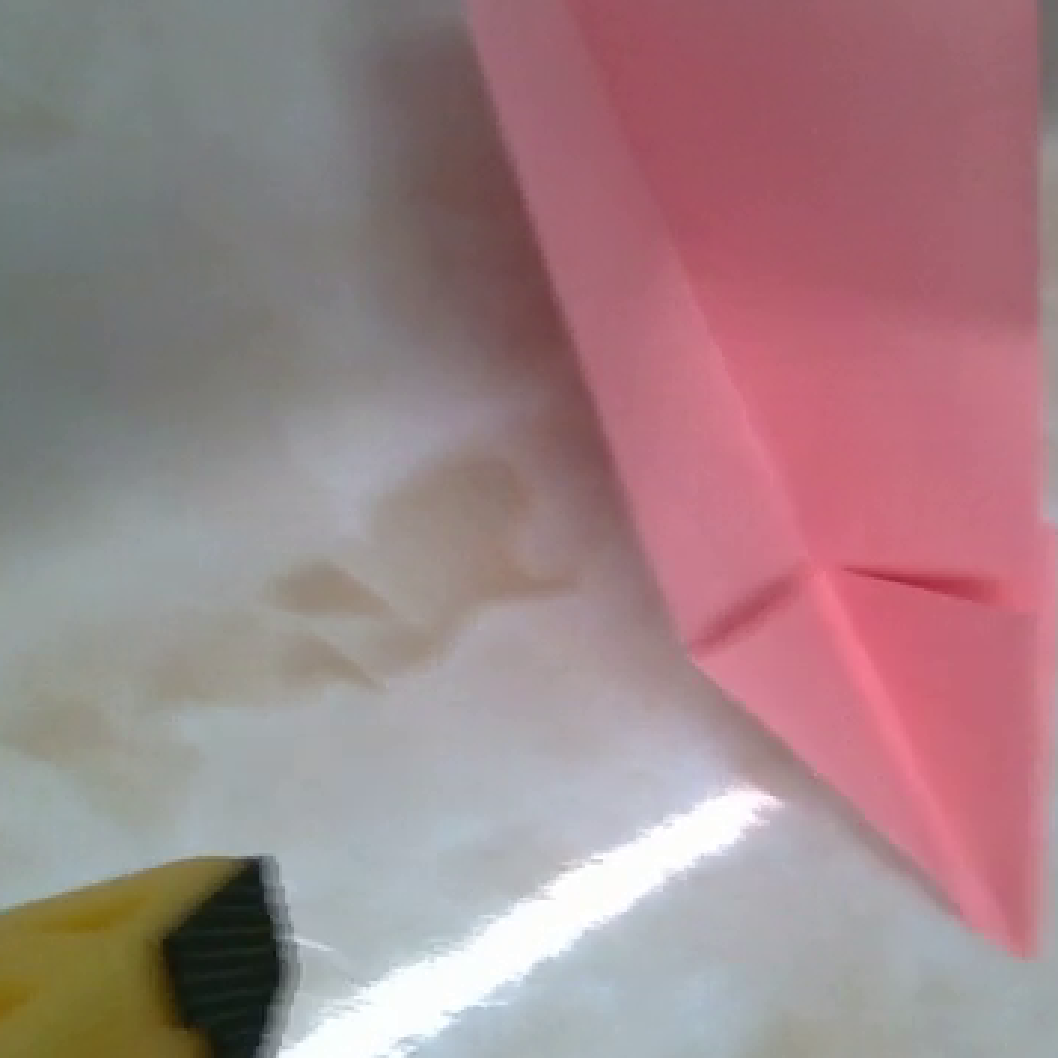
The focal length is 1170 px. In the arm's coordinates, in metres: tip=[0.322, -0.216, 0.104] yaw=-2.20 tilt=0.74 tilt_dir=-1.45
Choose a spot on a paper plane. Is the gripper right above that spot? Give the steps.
Paper plane: at (812, 370)
Spot straight below the gripper: (363, 745)
Error right in the image ≈ 0.068 m
Error up in the image ≈ 0.057 m
Image right, in the arm's axes = (cos(yaw), sin(yaw)) = (cos(-2.20), sin(-2.20)) = (-0.589, -0.808)
Image up, in the arm's axes = (-sin(yaw), cos(yaw)) = (0.808, -0.589)
Move = error right × image right + error up × image up = 0.068 × (-0.589, -0.808) + 0.057 × (0.808, -0.589) = (0.006, -0.089) m
New position = tip + move = (0.322, -0.216) + (0.006, -0.089) = (0.328, -0.305) m
Distance to move = √(0.006² + (-0.089)²) = 0.089 m
Lined up (within 0.02 m)? 0.089 ≥ 0.02, so no
